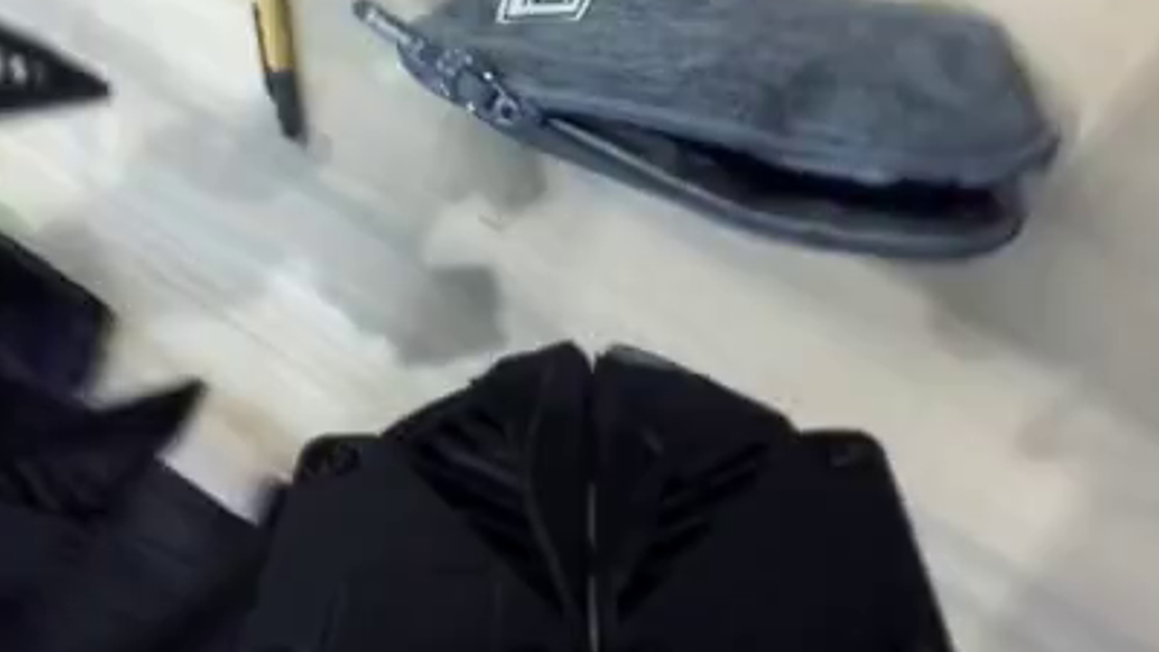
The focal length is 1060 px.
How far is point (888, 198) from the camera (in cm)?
34.7
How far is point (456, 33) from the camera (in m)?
0.388
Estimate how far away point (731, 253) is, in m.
0.445
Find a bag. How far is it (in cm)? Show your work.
Location: (824, 114)
Edge pixels: (400, 53), (1053, 153)
Apparent span = √((1053 − 400)² + (153 − 53)²) = 661 px
True span ≈ 22.6 cm
Distance = focal length × true span / apparent span = 1060 × 22.6 / 661 = 36.2 cm
